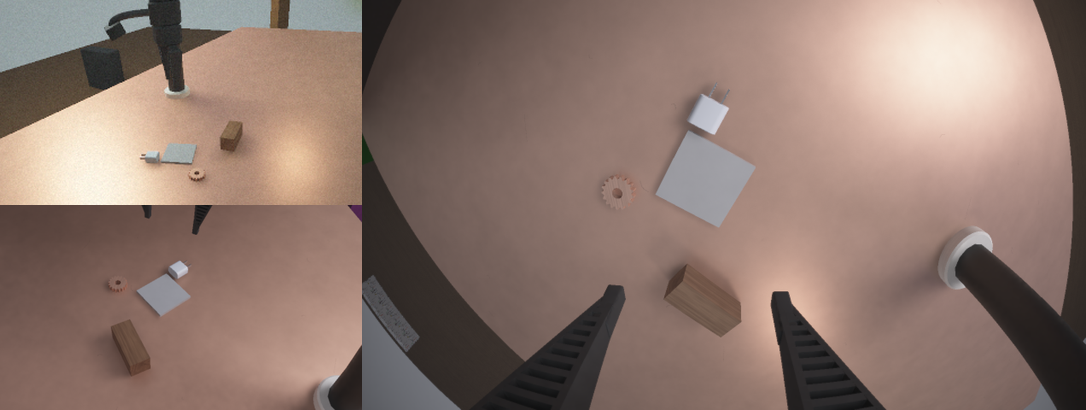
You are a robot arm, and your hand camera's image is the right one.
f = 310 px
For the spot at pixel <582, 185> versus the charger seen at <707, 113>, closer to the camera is the charger seen at <707, 113>.
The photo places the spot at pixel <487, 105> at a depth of 27.9 centimetres.
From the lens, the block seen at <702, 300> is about 32.0 centimetres away.
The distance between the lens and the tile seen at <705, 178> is 30.2 centimetres.
